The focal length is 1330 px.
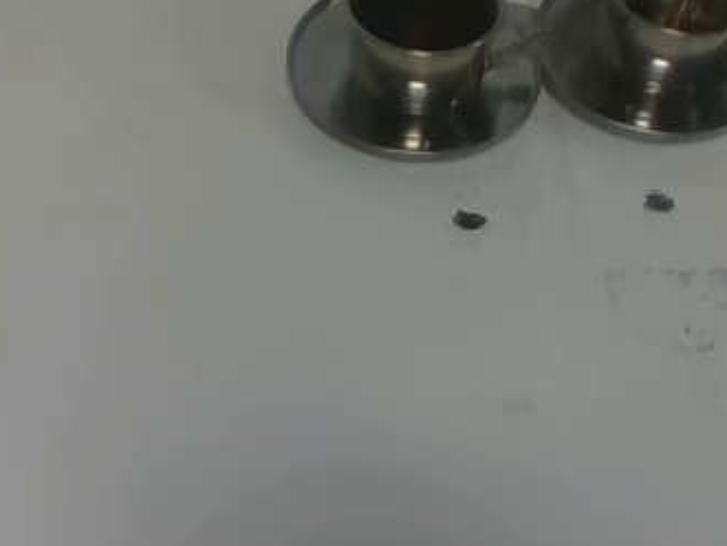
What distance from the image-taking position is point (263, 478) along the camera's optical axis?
0.405 m

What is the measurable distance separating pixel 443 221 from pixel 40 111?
0.499 feet

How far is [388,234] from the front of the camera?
0.464 metres

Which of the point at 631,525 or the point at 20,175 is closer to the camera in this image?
the point at 631,525

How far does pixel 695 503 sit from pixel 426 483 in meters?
0.082

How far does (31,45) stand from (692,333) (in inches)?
10.52

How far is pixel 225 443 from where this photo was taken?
412mm

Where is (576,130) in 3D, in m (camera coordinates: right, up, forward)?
(0.079, 0.053, 0.494)

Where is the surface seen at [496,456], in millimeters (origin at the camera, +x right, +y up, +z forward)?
(41, -57, 410)

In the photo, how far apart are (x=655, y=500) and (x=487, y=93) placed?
0.549 feet

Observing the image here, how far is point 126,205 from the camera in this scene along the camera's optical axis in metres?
0.469

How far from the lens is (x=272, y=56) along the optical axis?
0.516m

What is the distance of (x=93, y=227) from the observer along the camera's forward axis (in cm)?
46.3

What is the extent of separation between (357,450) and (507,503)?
4.9cm

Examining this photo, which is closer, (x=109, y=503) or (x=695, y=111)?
(x=109, y=503)

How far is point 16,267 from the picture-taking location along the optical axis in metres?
0.453

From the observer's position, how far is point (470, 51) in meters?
0.464

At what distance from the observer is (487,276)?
0.453m

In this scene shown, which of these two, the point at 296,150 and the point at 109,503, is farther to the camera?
the point at 296,150

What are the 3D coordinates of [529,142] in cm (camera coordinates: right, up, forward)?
(6.1, 4.8, 49.0)

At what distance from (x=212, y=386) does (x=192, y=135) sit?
0.108 m
